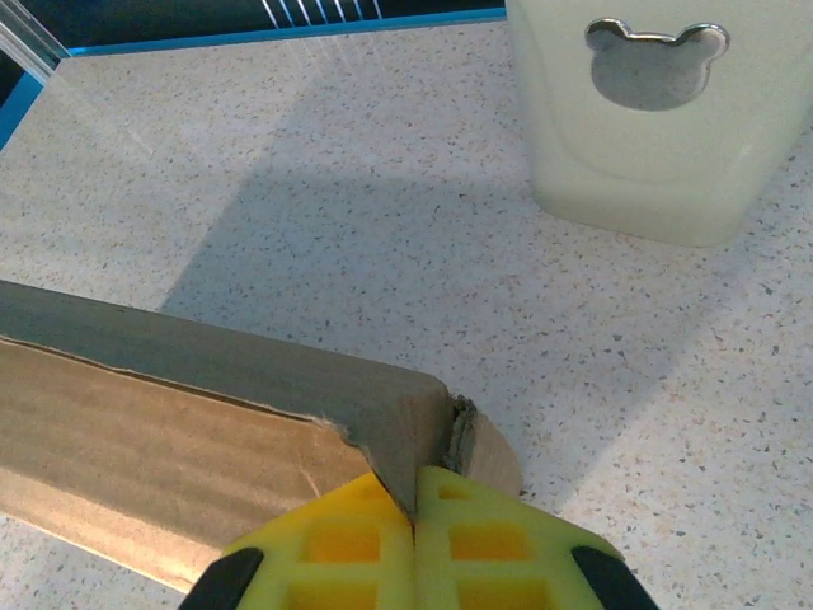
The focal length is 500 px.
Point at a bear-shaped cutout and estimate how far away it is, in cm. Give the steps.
Pixel: (644, 70)
Endpoints: (592, 62), (708, 68)
Size in the image = √((708 − 592)² + (68 − 62)²) = 116 px
True size ≈ 4.0 cm
Distance = focal length × true size ÷ size in the image = 500 × 4.0 ÷ 116 = 17.2 cm
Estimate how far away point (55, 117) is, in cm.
50.8
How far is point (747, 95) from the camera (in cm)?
17.6
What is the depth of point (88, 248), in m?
0.408
